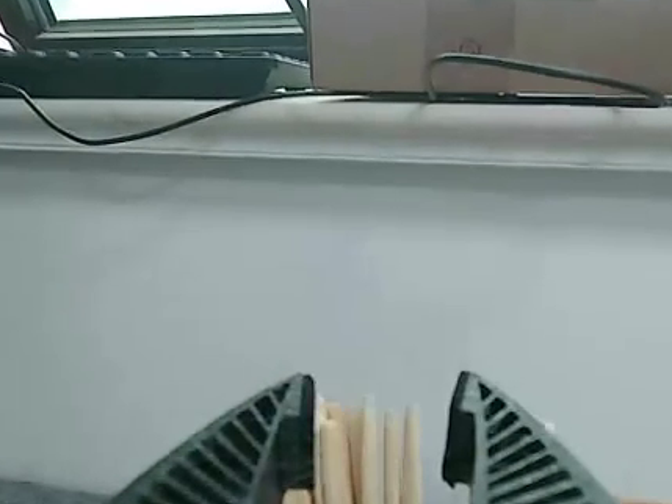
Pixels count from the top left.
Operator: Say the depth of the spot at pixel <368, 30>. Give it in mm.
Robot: It's about 353 mm away.
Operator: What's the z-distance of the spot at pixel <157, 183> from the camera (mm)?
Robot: The camera is 446 mm from the spot at pixel <157, 183>.
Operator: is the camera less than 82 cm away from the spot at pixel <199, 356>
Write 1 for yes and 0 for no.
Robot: 1
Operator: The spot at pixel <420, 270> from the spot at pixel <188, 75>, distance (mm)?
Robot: Somewhere around 169 mm.
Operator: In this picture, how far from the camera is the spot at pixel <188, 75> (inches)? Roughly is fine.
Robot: Looks like 16 in.
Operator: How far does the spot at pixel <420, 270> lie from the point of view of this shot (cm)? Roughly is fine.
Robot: Looks like 40 cm.
